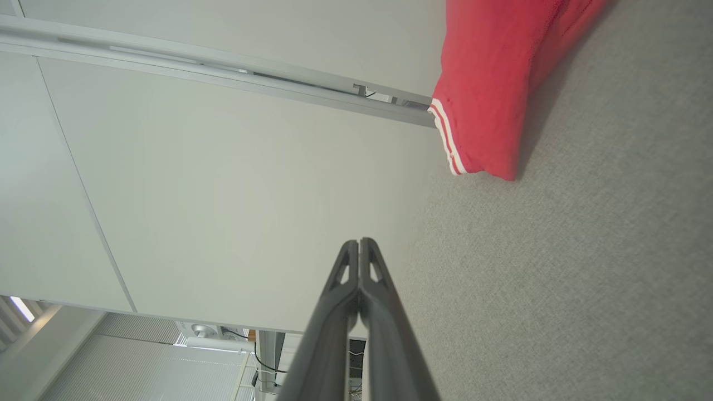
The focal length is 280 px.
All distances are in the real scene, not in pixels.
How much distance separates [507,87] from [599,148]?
0.235 feet

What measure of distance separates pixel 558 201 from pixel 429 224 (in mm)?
213

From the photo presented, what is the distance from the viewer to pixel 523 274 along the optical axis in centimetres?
18.8

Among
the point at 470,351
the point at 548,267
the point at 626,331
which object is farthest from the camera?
the point at 470,351

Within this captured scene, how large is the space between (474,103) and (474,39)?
0.048 metres

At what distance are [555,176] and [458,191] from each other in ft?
0.410

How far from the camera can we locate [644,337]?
0.113 m

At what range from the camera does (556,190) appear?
6.71 inches

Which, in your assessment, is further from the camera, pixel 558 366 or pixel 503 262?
pixel 503 262

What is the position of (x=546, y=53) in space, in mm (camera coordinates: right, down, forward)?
(129, -99, 183)

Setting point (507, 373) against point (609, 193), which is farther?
point (507, 373)

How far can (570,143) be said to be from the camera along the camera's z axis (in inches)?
6.56

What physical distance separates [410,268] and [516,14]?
0.350 m

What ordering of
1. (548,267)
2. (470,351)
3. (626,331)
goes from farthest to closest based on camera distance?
(470,351) → (548,267) → (626,331)

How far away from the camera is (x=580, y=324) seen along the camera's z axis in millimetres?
144

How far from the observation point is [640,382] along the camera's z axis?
0.112 metres

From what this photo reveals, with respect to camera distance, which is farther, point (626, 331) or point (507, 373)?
point (507, 373)

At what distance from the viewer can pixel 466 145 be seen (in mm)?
232

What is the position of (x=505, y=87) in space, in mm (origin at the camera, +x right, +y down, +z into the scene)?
(105, -78, 192)

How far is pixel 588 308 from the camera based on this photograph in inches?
5.52

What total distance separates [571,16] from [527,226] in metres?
0.138

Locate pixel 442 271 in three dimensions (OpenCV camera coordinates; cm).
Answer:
(9.8, 8.4, 31.3)

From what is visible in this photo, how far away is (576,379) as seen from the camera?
143 mm
